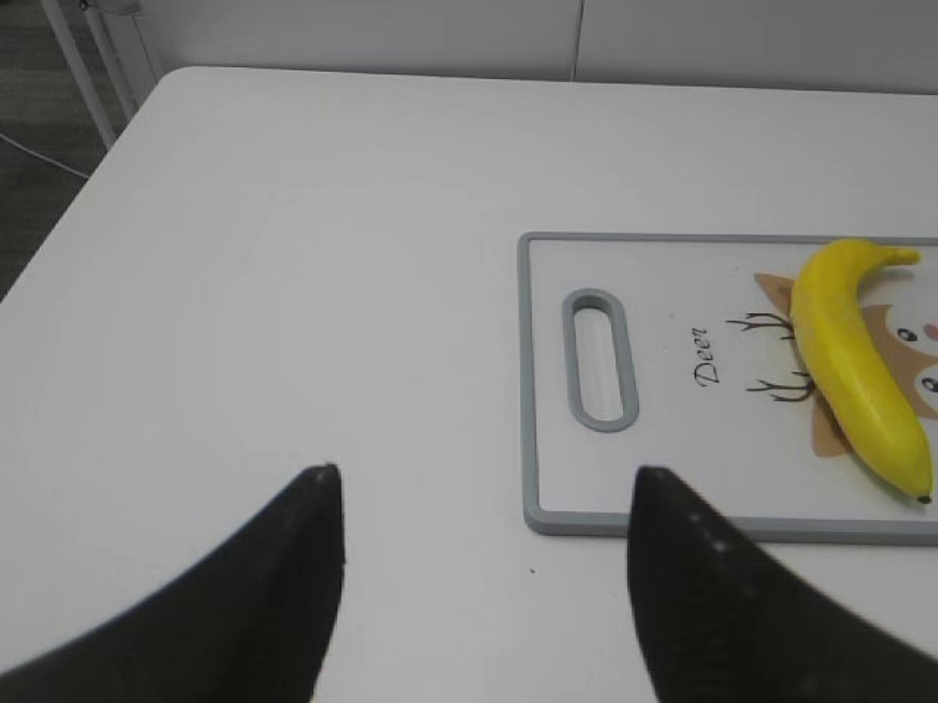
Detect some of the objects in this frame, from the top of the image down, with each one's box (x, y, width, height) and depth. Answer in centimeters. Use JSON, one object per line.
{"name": "white tray", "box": [519, 233, 419, 310], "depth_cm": 42.2}
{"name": "yellow banana", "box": [790, 239, 144, 263], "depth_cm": 40.9}

